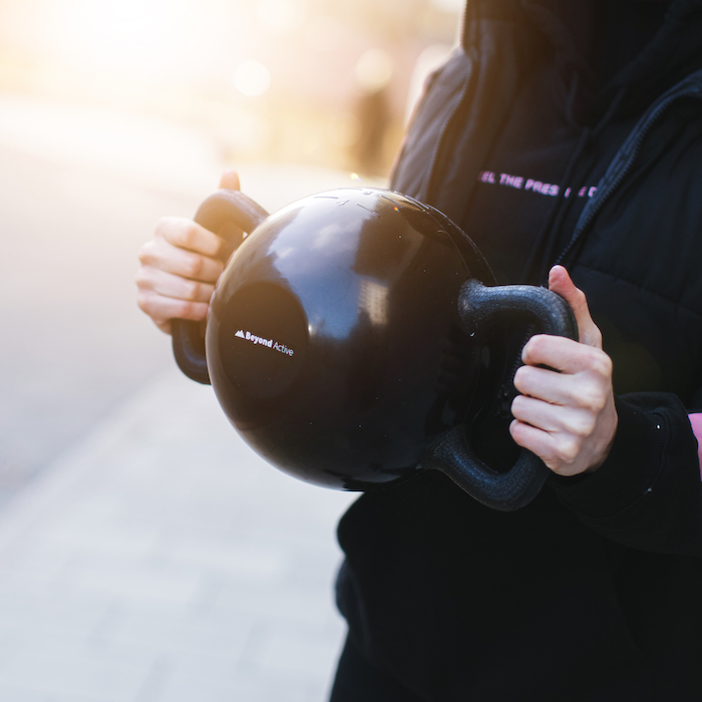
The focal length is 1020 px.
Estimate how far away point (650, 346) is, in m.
0.72
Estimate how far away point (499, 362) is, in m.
0.64
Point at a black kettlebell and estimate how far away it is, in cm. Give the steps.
Position in the image: (363, 341)
Edge pixels: (195, 218), (547, 470)
Span in the image = √((547 - 195)² + (470 - 218)²) = 433 px
Real span ≈ 25.9 cm
Distance = focal length · real span / span in the image = 1020 · 25.9 / 433 = 61.0 cm
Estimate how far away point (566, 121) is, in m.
0.82
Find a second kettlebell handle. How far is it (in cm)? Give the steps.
Position in the image: (215, 223)
Edge pixels: (185, 373), (237, 191)
Span in the image = √((237 - 185)² + (373 - 191)²) = 189 px
Real span ≈ 13.8 cm
Distance = focal length · real span / span in the image = 1020 · 13.8 / 189 = 74.5 cm
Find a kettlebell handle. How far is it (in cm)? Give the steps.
Position in the image: (455, 439)
Edge pixels: (483, 503), (517, 285)
Span in the image = √((517 - 483)² + (503 - 285)²) = 221 px
Real span ≈ 12.8 cm
Distance = focal length · real span / span in the image = 1020 · 12.8 / 221 = 59.1 cm
